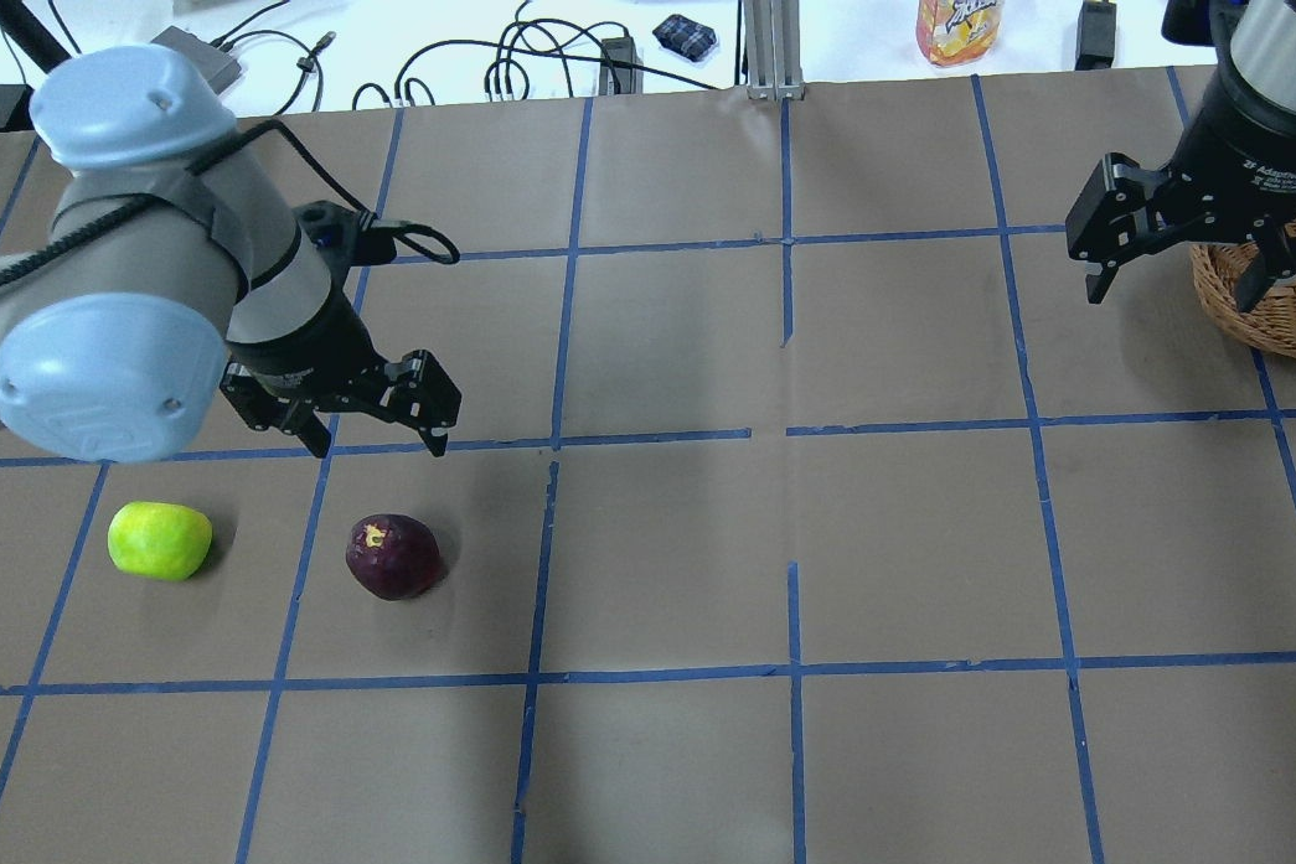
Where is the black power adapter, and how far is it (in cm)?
(1096, 22), 116.1 cm
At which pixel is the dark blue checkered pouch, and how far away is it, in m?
(688, 39), 1.207 m
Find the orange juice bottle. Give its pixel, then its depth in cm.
(949, 32), 114.0 cm
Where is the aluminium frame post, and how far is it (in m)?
(774, 70), 1.028 m
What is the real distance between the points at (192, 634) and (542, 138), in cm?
66.5
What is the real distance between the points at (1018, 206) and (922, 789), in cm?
63.5
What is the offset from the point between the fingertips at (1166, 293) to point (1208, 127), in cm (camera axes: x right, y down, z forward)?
-4.0, -5.6, -13.1
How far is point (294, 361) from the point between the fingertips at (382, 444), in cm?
15.6
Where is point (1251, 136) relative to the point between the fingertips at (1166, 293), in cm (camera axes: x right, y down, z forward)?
-3.0, -4.4, -15.1
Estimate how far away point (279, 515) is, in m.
0.88
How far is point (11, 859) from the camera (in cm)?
75.4
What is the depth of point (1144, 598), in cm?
79.6
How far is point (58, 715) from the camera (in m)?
0.81
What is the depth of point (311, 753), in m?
0.78
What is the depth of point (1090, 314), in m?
0.92
